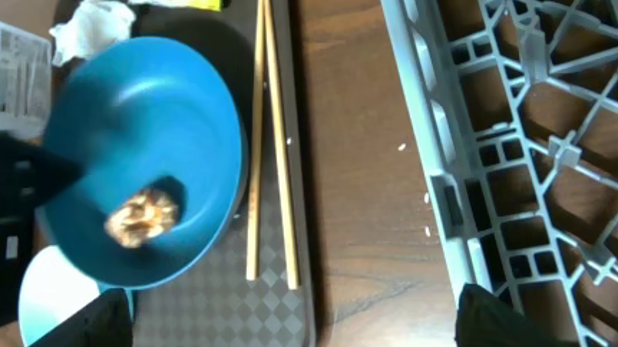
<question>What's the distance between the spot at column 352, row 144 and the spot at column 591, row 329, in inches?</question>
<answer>Somewhere around 7.3 in.</answer>
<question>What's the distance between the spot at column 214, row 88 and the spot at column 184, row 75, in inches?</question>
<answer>Somewhere around 1.6 in.</answer>
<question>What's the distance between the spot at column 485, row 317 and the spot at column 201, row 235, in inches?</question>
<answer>Somewhere around 12.6 in.</answer>
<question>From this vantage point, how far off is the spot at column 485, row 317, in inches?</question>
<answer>Close to 3.3 in.</answer>
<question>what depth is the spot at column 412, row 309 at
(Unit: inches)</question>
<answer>12.5 in or so.</answer>
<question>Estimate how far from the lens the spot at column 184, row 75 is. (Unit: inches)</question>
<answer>The camera is 15.7 in from the spot at column 184, row 75.</answer>
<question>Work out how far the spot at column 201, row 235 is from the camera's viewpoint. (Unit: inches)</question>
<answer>Around 15.0 in.</answer>
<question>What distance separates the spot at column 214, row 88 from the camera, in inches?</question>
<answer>It's 14.9 in away.</answer>
